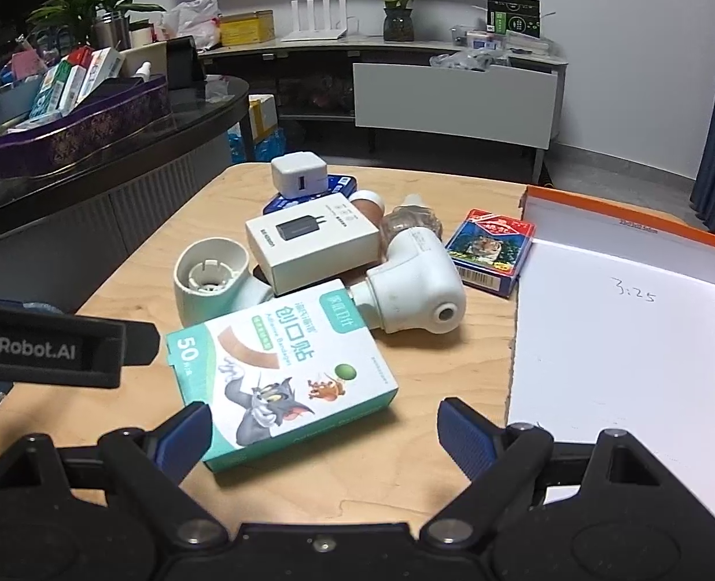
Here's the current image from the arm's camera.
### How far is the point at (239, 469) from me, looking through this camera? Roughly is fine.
about 18 cm

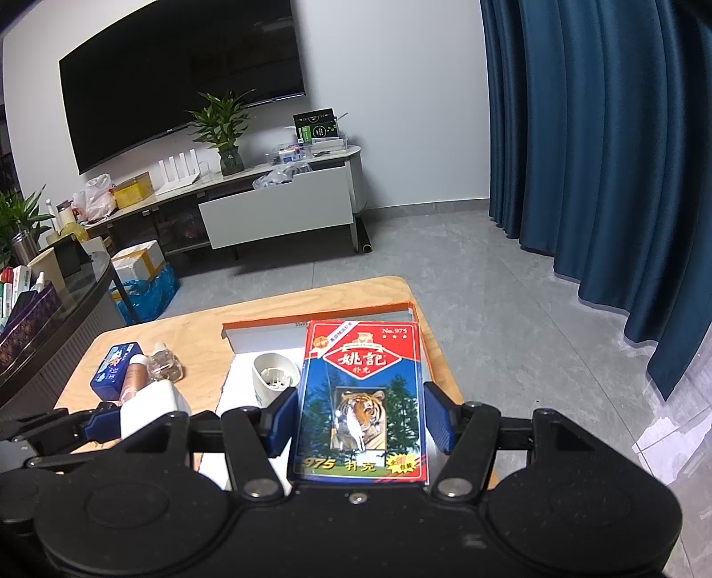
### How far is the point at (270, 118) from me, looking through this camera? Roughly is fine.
about 134 cm

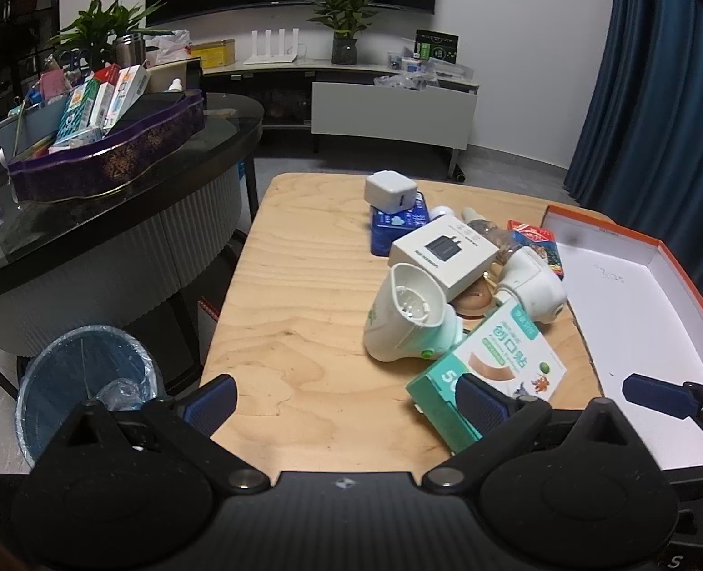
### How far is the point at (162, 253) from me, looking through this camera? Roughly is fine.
about 41 cm

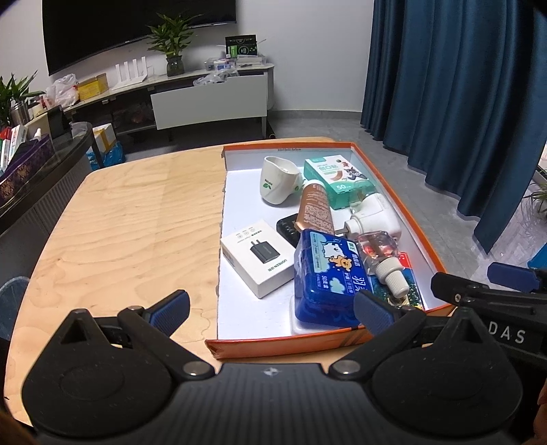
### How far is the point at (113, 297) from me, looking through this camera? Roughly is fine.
about 26 cm

